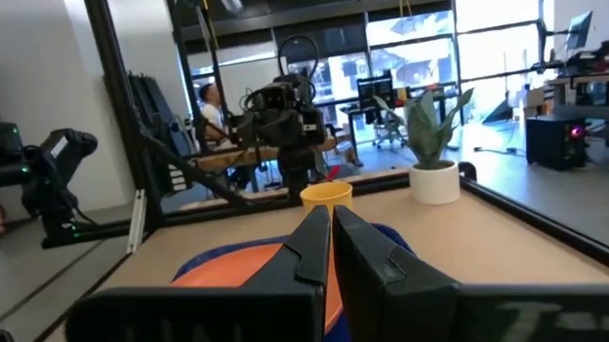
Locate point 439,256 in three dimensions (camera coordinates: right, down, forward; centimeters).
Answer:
(20.0, 12.7, 46.5)

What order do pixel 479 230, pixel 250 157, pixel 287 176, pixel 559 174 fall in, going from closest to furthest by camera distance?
pixel 479 230 → pixel 287 176 → pixel 250 157 → pixel 559 174

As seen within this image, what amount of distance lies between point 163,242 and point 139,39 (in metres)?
3.75

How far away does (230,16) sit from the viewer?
4202 mm

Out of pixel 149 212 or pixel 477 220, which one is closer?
pixel 477 220

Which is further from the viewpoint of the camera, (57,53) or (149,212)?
(57,53)

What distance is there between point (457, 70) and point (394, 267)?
5.22 m

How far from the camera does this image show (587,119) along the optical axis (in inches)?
122.01

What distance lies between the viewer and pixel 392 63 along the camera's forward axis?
14.781 ft

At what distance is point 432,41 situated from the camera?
445.3cm

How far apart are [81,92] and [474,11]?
5044 mm

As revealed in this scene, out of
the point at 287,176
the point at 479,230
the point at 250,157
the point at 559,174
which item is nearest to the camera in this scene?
the point at 479,230

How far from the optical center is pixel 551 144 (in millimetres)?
3179

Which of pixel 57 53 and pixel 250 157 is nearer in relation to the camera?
pixel 250 157

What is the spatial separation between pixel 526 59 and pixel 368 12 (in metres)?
2.40

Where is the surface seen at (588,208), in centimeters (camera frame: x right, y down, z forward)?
(212.4, 27.8, 233.5)

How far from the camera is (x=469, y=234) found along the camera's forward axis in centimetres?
51.3

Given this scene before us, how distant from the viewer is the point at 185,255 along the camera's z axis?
60.2cm

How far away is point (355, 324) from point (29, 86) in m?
4.49

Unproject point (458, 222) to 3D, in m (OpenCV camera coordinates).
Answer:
(0.274, 0.092, 0.562)

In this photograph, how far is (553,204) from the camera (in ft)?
8.12

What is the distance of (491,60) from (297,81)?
16.259 ft

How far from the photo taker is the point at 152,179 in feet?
2.47
